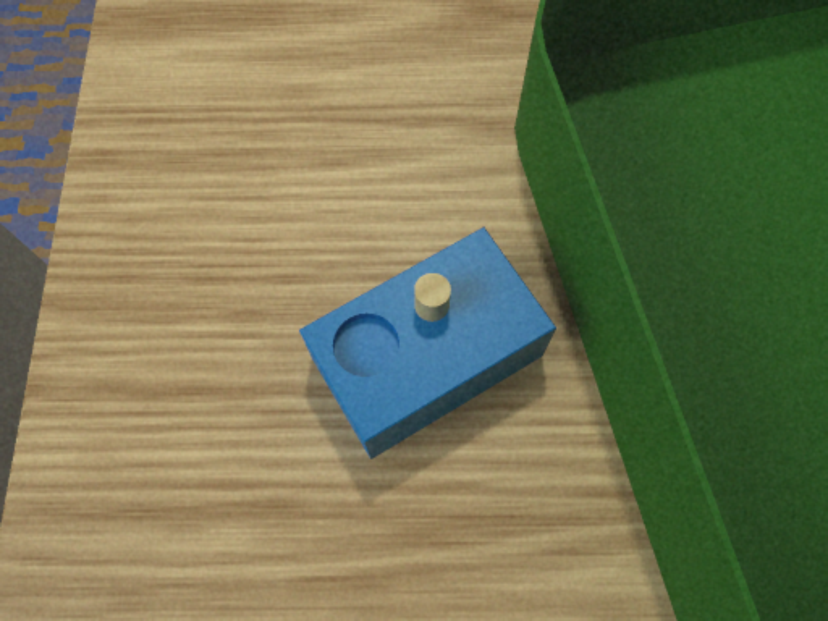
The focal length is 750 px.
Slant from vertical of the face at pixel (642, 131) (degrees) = 90
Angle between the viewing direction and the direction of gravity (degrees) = 21
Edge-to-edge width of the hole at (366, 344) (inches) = 0.9
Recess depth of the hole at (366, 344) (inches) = 0.2
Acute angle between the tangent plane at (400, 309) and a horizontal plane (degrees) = 0
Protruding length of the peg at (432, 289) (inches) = 0.6
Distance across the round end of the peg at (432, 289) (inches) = 0.5
